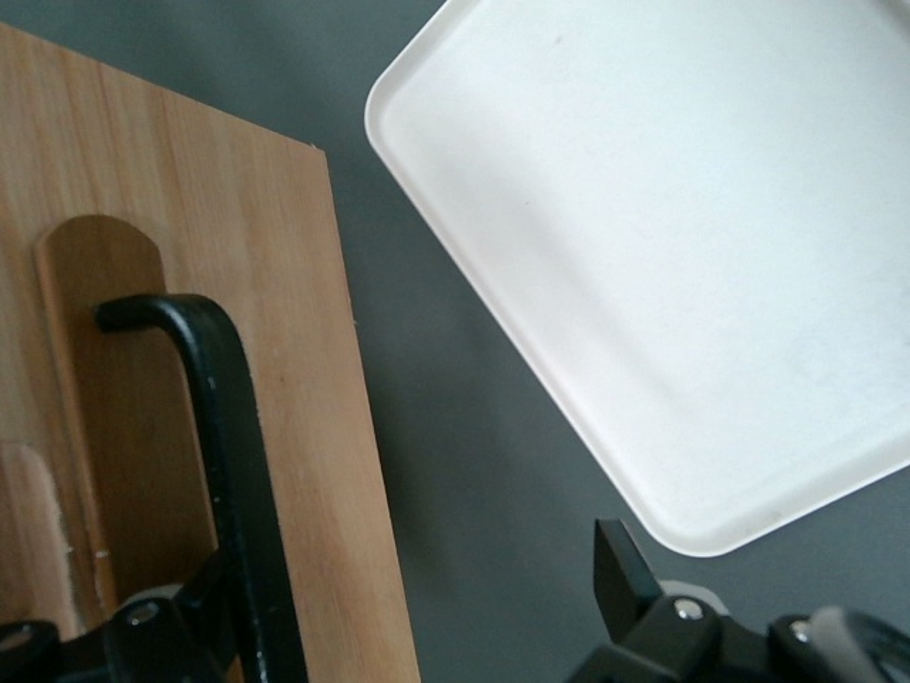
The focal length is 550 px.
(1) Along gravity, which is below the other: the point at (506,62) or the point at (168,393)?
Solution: The point at (506,62) is lower.
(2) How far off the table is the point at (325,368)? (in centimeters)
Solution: Its height is 18.9 centimetres.
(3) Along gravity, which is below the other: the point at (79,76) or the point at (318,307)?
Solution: It's the point at (318,307).
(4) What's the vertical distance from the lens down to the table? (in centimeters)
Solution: The camera is at 35.8 centimetres.
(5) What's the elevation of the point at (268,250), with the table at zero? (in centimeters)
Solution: Its height is 20.1 centimetres.
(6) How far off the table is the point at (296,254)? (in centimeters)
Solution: Its height is 18.8 centimetres.
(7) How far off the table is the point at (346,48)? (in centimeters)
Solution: Its height is 0.0 centimetres.
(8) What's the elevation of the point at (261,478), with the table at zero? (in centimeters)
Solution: It's 26.9 centimetres up.
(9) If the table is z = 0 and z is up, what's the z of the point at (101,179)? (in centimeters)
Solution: It's 25.6 centimetres up.
